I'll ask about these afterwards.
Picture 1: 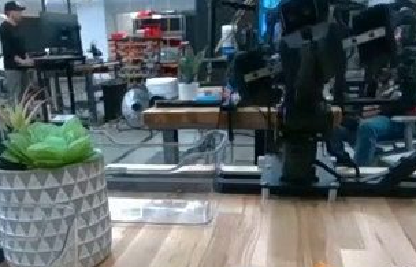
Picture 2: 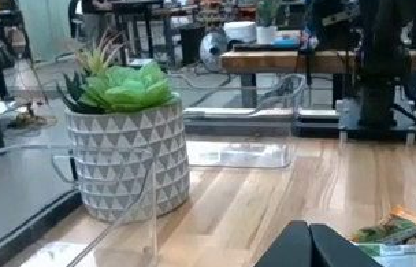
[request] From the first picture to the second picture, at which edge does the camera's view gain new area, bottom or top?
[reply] Bottom.
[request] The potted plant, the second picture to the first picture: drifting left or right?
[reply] Left.
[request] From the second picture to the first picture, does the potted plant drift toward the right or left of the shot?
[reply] Left.
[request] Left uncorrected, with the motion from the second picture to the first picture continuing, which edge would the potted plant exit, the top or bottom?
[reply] Bottom.
